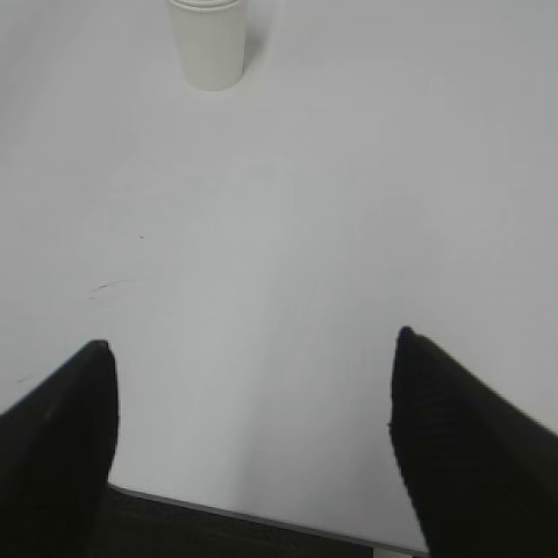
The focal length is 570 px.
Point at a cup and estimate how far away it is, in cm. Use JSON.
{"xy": [208, 28], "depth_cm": 43.9}
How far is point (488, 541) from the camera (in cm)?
8.0
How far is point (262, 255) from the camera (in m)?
0.395
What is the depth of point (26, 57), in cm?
51.8
